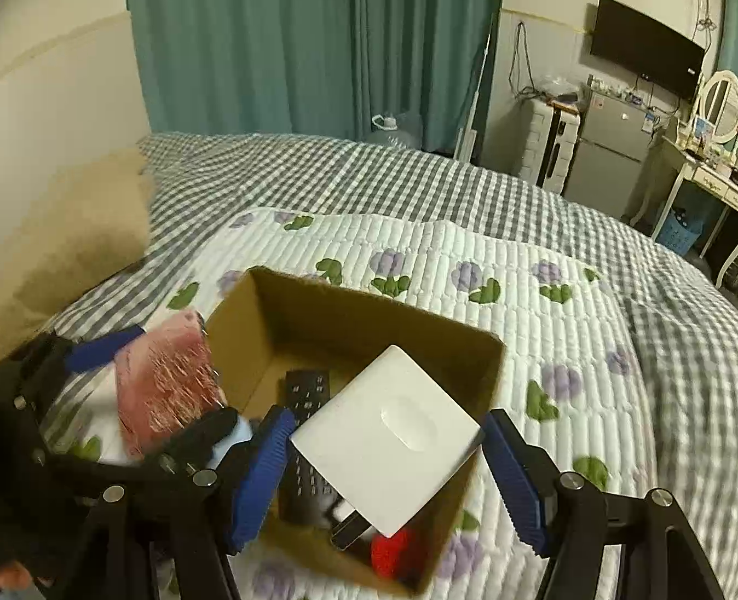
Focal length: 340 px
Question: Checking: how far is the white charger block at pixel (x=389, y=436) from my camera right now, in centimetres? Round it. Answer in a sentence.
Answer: The camera is separated from the white charger block at pixel (x=389, y=436) by 10 centimetres.

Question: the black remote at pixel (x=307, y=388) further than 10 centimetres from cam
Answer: yes

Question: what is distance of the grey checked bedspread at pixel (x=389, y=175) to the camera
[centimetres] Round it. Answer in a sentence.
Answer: In camera coordinates, the grey checked bedspread at pixel (x=389, y=175) has a depth of 54 centimetres.

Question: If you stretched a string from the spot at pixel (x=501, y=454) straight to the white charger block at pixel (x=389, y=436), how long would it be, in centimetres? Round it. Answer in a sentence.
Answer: The spot at pixel (x=501, y=454) and the white charger block at pixel (x=389, y=436) sit about 4 centimetres from each other.

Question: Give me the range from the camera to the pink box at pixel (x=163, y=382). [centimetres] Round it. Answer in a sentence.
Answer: In camera coordinates, the pink box at pixel (x=163, y=382) has a depth of 14 centimetres.

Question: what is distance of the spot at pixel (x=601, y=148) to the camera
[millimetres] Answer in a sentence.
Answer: Relative to the camera, the spot at pixel (x=601, y=148) sits at a depth of 1362 millimetres.

